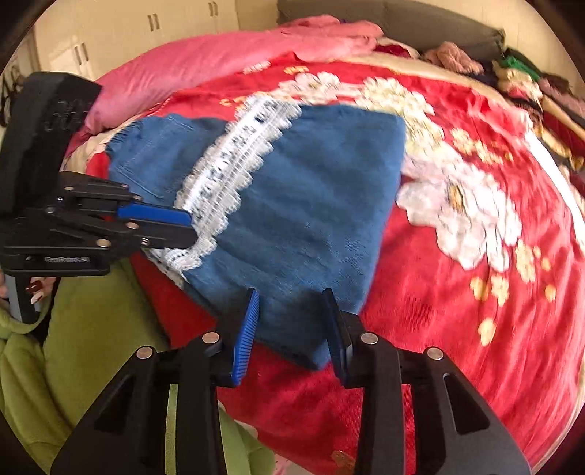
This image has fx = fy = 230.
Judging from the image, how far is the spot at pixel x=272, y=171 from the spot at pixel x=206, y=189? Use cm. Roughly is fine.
About 6 centimetres

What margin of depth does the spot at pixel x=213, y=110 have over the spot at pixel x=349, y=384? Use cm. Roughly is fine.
About 27 centimetres

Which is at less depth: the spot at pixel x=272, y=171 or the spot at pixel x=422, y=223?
The spot at pixel x=422, y=223

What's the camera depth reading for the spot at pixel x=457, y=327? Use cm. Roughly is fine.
About 10 centimetres

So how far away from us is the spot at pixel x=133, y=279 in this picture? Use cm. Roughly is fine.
About 20 centimetres

